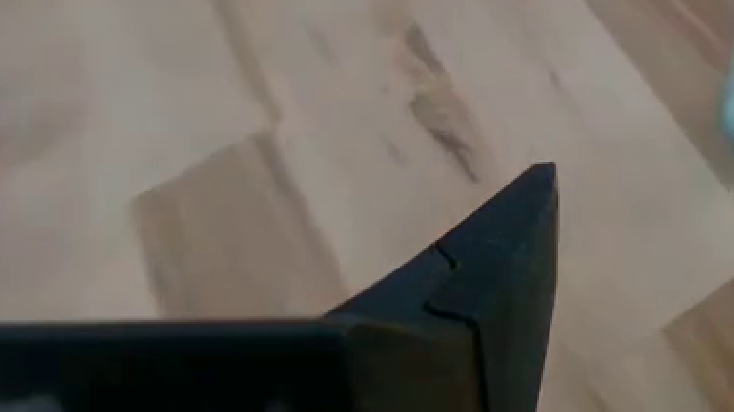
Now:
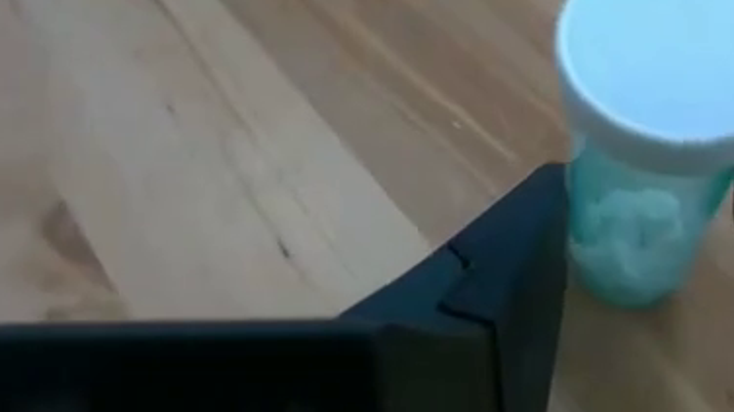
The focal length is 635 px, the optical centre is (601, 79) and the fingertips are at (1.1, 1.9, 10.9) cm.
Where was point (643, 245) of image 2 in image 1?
out of view
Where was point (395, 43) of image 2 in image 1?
out of view
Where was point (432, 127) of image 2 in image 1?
[653, 8]
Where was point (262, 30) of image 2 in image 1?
out of view
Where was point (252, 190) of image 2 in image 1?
[533, 36]
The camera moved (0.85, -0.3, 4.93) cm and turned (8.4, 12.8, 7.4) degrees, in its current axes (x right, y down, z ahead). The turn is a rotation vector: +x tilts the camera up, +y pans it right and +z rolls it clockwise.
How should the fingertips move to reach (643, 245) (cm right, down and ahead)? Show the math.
Same point in image 1: out of view, so can't triangulate
Depth by eye ≈ 9.4 cm
Right of the camera = (x − centre x) × depth / focal length = (643 − 601) × 9.4 / 635 = 0.6 cm
Down from the camera = (y − centre y) × depth / focal length = (245 − 79) × 9.4 / 635 = 2.5 cm
From the fingertips = (right, down, depth) − fingertips = (0.6, 2.5, 9.4) − (1.1, 1.9, 10.9) = (-0.5, 0.6, -1.5) cm
Would the fingertips close on that exact spot? yes
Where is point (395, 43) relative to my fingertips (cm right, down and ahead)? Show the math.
Same point in image 1: out of view, so can't triangulate
Depth by eye ≈ 14.3 cm
Right of the camera = (x − centre x) × depth / focal length = (395 − 601) × 14.3 / 635 = -4.6 cm
Down from the camera = (y − centre y) × depth / focal length = (43 − 79) × 14.3 / 635 = -0.8 cm
From the fingertips = (right, down, depth) − fingertips = (-4.6, -0.8, 14.3) − (1.1, 1.9, 10.9) = (-5.7, -2.7, 3.4) cm
Would the fingertips close on that exact spot? no
